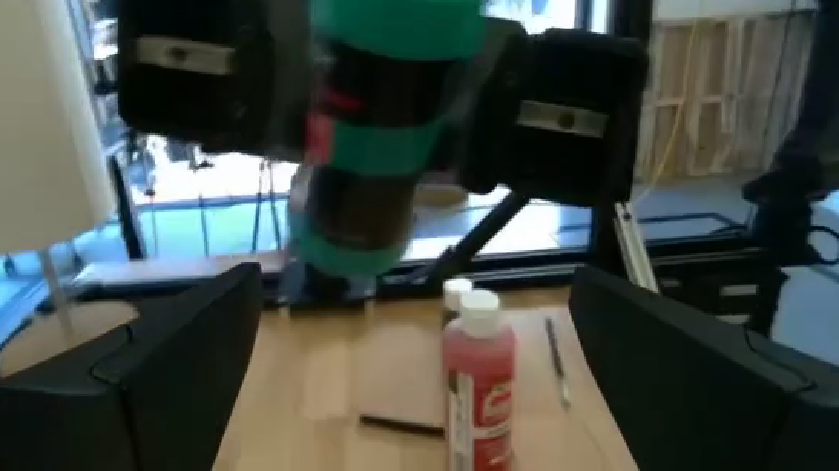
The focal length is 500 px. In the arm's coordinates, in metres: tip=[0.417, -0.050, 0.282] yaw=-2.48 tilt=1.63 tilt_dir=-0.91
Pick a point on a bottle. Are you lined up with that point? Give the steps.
Bottle: at (387, 118)
Spot straight below the gripper: (414, 286)
Offset right in the picture ≈ -0.004 m
Offset up in the picture ≈ -0.008 m (as if seen from straight overhead; perspective puts the point's pixel above the landing spot)
Picture right, in the arm's axes = (cos(yaw), sin(yaw)) = (cos(-2.48), sin(-2.48)) = (-0.789, -0.614)
Picture up, in the arm's axes = (-sin(yaw), cos(yaw)) = (0.614, -0.789)
Move = offset right × picture right + offset up × picture up = -0.004 × (-0.789, -0.614) + (-0.008) × (0.614, -0.789) = (-0.002, 0.009) m
Target = tip + move = (0.417, -0.050) + (-0.002, 0.009) = (0.415, -0.041) m
Distance to move = √((-0.002)² + 0.009²) = 0.009 m
Lined up (within 0.02 m)? 0.009 < 0.02, so yes
